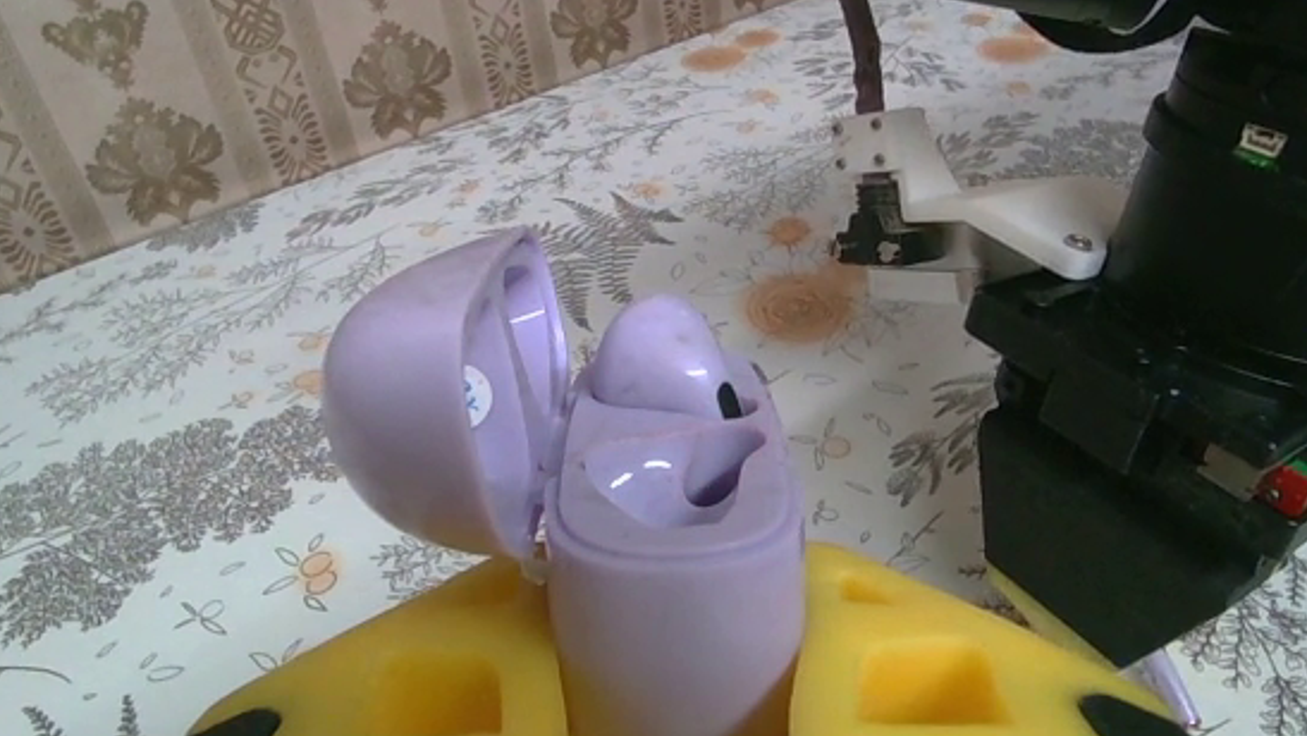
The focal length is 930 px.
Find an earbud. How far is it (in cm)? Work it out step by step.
Pixel: (660, 362)
Edges: (601, 346), (724, 361)
Size in the image = √((724 − 601)² + (361 − 346)²) = 124 px
True size ≈ 1.2 cm
Depth = focal length × true size / size in the image = 930 × 1.2 / 124 = 9.0 cm
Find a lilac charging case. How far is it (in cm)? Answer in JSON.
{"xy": [660, 493], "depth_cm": 7.7}
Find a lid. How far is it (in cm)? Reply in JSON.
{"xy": [448, 364], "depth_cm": 6.5}
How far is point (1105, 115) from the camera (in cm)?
47.8
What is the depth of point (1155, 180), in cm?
18.0
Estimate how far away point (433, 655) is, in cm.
7.0
